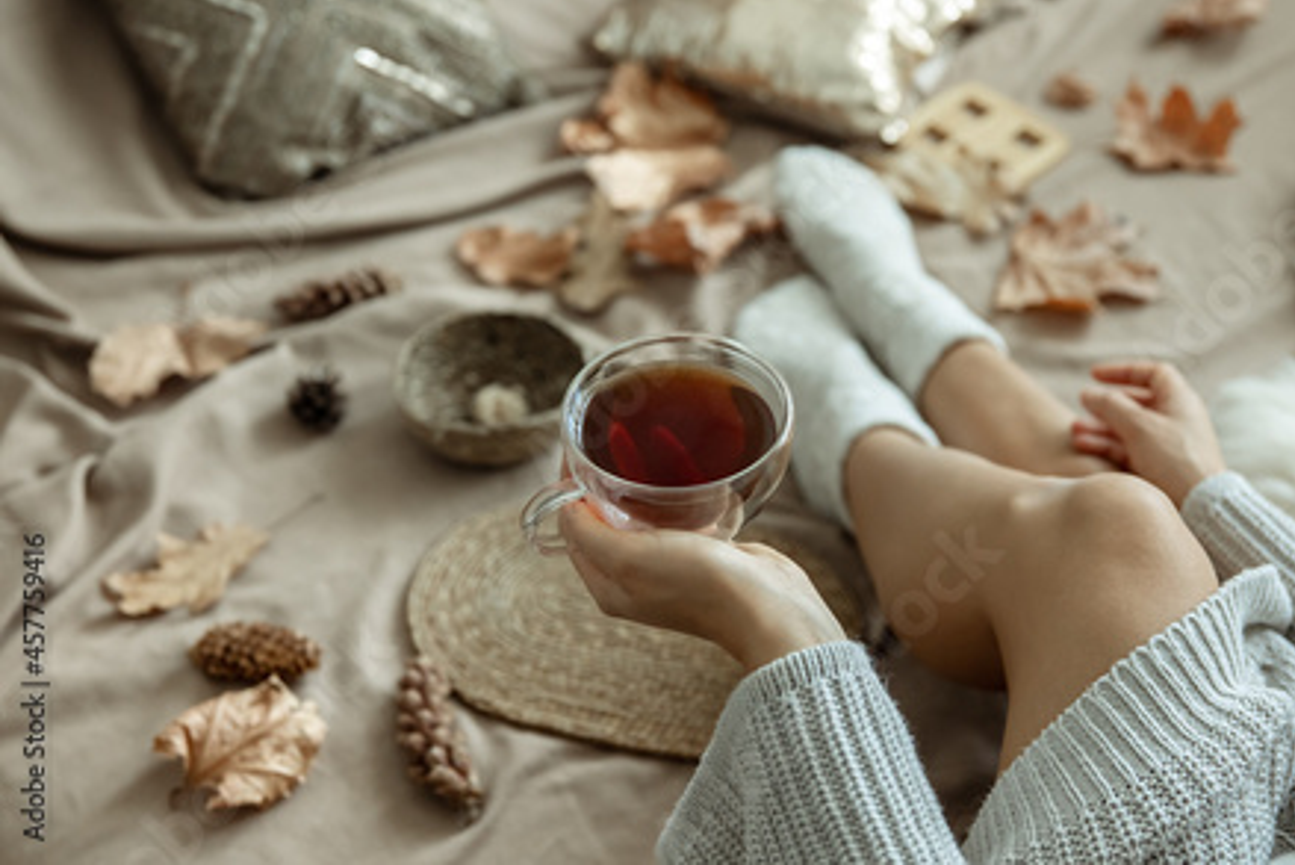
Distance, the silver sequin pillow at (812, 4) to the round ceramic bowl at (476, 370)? 0.44 m
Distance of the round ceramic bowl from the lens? 1.47 m
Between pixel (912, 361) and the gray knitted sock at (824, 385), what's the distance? 0.07 m
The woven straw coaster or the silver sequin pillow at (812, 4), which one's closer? The woven straw coaster
